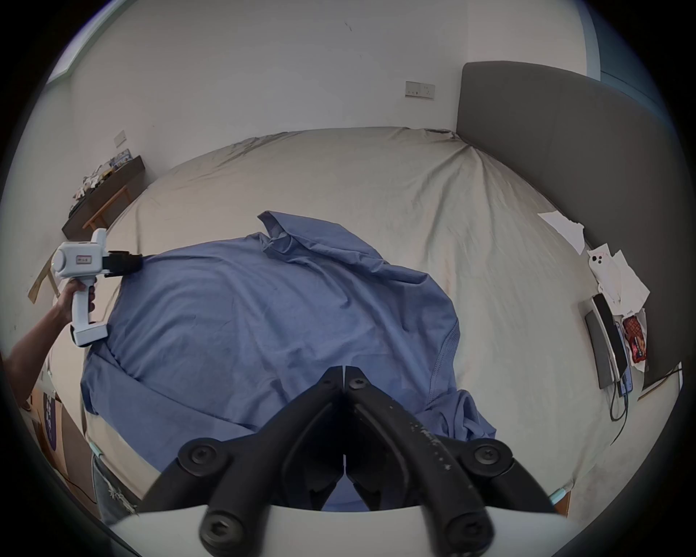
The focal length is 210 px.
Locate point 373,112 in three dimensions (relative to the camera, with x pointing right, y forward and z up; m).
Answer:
(0.148, 0.925, 0.953)

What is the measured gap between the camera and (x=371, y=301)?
230mm

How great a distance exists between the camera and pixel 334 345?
0.21 m

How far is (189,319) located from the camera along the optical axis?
0.747ft

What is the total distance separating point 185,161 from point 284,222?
4.776ft

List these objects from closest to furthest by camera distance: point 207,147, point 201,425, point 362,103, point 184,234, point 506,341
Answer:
point 201,425 → point 506,341 → point 184,234 → point 362,103 → point 207,147

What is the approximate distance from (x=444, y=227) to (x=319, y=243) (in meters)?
0.23

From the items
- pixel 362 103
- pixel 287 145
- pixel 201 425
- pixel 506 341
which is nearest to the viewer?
pixel 201 425

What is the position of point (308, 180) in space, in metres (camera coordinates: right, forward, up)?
(-0.103, 0.487, 0.256)

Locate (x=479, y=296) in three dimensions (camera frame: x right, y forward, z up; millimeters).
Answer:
(180, 246, -23)

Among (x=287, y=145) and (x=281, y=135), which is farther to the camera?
(x=281, y=135)

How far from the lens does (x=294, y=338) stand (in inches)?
8.37

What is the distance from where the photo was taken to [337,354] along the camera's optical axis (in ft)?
0.65

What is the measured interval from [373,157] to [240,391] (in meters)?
0.68

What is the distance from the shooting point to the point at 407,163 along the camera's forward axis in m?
0.55

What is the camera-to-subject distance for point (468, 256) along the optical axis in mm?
292

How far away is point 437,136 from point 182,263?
1203mm

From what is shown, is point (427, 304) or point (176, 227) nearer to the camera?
point (427, 304)

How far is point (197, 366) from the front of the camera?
7.49 inches

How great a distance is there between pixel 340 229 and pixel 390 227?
9.4 centimetres

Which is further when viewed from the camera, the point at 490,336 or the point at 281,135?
the point at 281,135

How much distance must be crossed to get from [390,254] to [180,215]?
59.2cm

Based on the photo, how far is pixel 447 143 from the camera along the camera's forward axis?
0.76 meters
